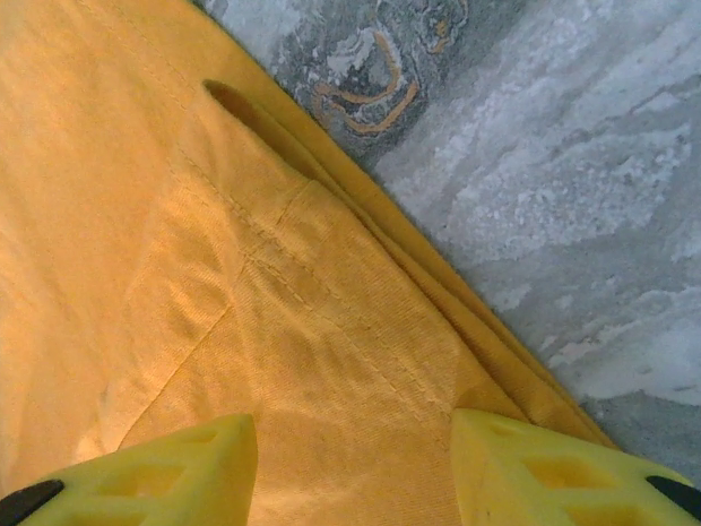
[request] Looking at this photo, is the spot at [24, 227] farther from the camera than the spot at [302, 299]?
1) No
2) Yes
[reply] 2)
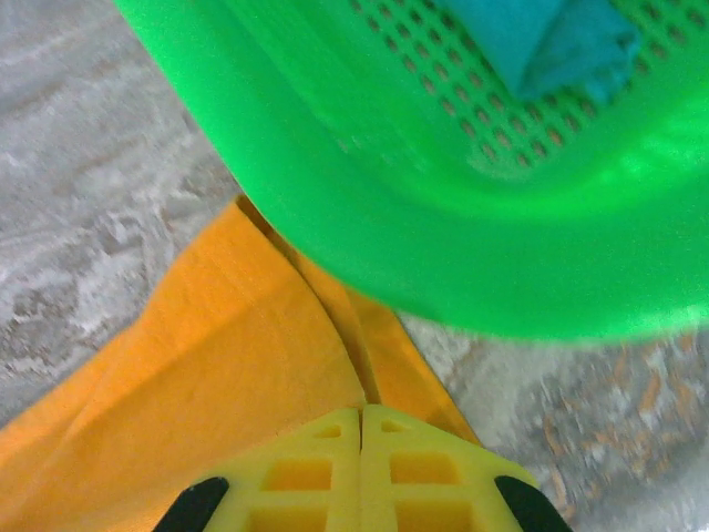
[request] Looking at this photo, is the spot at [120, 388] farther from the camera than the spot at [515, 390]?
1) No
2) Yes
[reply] 2)
